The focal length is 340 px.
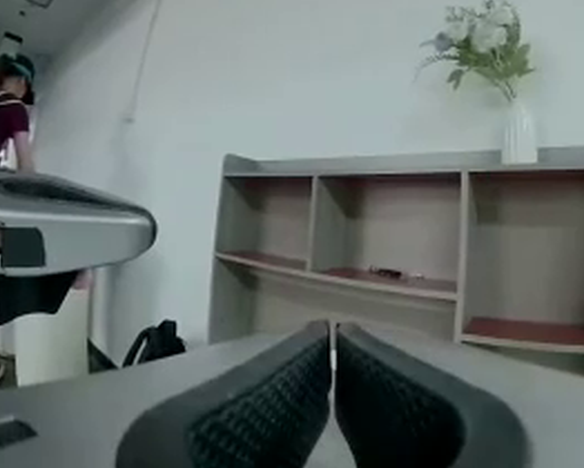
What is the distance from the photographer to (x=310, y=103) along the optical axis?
3.128 feet

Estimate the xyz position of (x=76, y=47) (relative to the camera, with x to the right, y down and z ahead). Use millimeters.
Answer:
(-2232, -1730, 2792)

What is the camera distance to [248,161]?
3.319 ft

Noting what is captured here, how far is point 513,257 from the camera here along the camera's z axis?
2.064ft

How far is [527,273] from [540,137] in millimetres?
288

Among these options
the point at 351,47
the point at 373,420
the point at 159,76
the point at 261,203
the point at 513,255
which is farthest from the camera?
the point at 159,76

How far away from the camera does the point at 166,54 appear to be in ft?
5.085

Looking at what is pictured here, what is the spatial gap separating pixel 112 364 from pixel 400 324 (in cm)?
157.5

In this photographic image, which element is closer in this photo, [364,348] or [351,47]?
[364,348]

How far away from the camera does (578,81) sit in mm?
513

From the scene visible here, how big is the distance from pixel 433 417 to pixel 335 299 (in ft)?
2.790

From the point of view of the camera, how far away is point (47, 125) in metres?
3.047

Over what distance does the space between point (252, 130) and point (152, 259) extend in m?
0.748

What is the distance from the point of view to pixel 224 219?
994mm

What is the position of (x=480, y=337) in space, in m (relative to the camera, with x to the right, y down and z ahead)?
(0.331, 0.201, 0.565)

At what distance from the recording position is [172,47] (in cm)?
150.9

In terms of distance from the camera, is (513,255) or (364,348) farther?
(513,255)

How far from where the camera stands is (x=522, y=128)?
51.7 centimetres

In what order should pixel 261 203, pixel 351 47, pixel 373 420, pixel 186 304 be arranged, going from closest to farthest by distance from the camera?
1. pixel 373 420
2. pixel 351 47
3. pixel 261 203
4. pixel 186 304

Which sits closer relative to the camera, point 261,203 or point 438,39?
point 438,39

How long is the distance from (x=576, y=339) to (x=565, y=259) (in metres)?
0.164

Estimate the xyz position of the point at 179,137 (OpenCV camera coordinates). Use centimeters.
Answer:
(-48.8, -39.7, 138.0)

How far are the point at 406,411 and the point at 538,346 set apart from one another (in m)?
0.594
